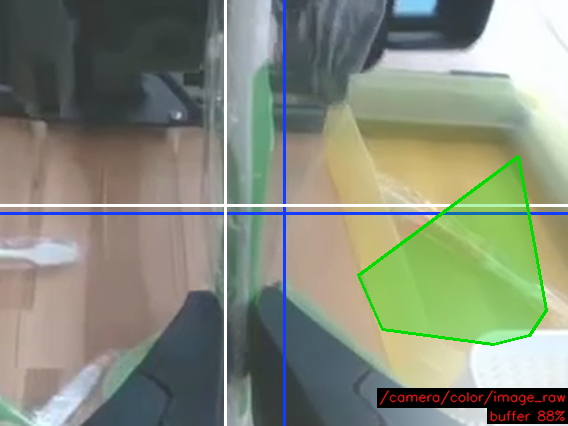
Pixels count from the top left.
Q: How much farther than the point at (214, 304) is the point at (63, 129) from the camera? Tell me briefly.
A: Approximately 37.6 cm.
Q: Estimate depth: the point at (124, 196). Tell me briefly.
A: 44.5 cm from the camera.
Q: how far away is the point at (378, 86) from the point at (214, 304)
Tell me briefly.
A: Around 46.5 cm, point to point.
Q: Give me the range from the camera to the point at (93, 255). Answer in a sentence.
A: I'd say 40.5 cm.
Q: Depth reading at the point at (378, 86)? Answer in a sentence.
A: I'd estimate 53.8 cm.
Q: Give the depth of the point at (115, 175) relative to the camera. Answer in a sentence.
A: The depth is 45.7 cm.
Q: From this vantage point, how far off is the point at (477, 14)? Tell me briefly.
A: Looks like 18.5 cm.
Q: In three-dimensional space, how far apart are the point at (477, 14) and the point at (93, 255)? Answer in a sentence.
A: That's roughly 29.5 cm.
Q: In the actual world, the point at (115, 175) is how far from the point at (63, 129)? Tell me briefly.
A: roughly 6.3 cm
